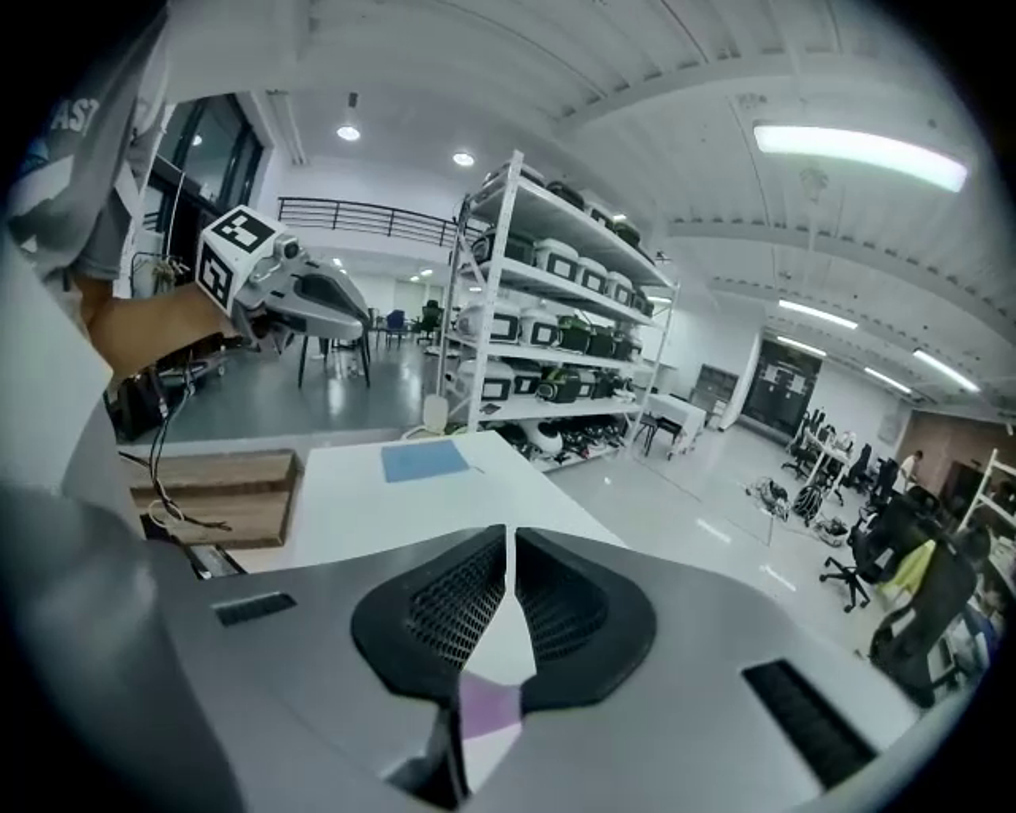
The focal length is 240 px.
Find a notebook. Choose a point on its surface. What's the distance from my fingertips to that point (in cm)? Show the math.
Where the fingertips would meet: at (494, 522), depth: about 10.7 cm
Notebook: at (424, 462), depth: about 61.3 cm
Ahead = object depth - fingertip depth = 61.3 - 10.7 = 50.6 cm
Right of the fingertips: about -21.9 cm
Down from the fingertips: about 8.8 cm
Straight-line distance = sqrt(ahead^2 + right^2 + down^2) = sqrt(50.6^2 + (-21.9)^2 + 8.8^2) = 55.8 cm
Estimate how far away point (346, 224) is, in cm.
442.0
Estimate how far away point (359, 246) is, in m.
4.767
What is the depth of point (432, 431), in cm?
156.7
